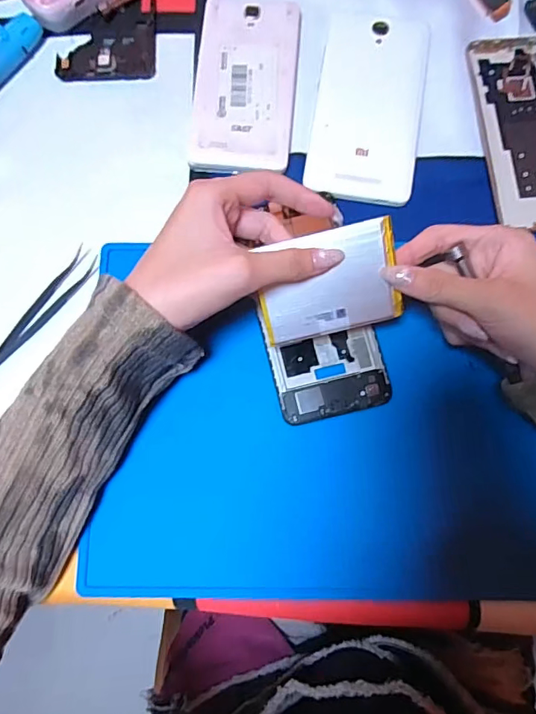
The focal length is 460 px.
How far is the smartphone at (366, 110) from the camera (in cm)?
33.5
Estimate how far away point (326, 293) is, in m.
0.269
